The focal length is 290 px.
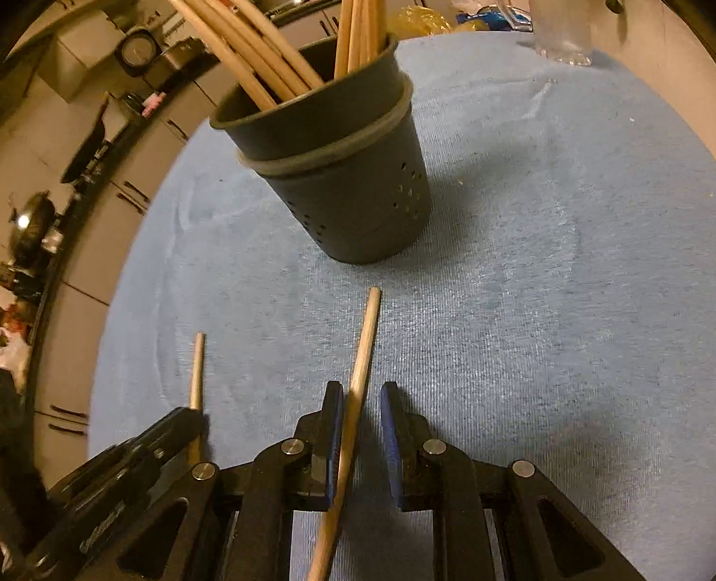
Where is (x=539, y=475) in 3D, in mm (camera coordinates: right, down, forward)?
(50, 49, 56)

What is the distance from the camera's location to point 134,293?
10.14 inches

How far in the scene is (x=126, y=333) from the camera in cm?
23.4

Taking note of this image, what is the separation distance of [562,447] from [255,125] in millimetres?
165

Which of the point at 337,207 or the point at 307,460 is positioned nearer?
the point at 307,460

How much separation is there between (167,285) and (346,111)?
237mm

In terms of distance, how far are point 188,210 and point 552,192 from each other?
332 mm

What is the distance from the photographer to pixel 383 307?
146 millimetres

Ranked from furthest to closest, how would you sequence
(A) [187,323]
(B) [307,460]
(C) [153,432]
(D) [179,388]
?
(A) [187,323] → (D) [179,388] → (C) [153,432] → (B) [307,460]

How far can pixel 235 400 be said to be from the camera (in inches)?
6.02

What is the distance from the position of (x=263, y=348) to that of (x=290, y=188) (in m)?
0.096

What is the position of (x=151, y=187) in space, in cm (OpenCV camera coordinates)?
(-78.2, -41.3, 86.0)

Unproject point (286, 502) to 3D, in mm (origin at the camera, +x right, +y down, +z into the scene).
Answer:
(-19, 54, 59)

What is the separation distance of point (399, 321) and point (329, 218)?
0.193ft

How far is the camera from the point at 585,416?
0.089 metres

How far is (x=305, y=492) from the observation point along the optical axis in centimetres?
6.0

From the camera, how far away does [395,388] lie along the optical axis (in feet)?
0.377

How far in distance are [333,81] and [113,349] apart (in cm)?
33.7

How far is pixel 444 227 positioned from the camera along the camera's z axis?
153 millimetres

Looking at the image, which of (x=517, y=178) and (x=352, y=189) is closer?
(x=352, y=189)

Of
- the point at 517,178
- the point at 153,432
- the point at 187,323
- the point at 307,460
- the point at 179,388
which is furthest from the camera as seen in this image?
the point at 187,323

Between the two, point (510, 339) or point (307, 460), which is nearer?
point (307, 460)

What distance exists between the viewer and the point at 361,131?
8.6 cm
